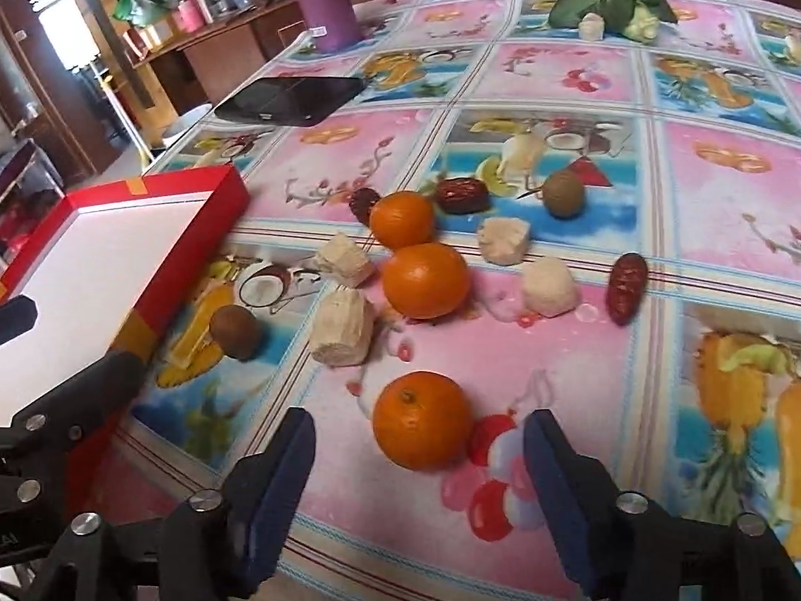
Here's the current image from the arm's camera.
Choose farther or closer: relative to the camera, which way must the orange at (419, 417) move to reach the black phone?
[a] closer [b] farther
[b] farther
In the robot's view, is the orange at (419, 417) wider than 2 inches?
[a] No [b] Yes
[a] No
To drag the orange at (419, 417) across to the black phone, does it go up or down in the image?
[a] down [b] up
[b] up
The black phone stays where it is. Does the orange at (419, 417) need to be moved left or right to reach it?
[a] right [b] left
[b] left
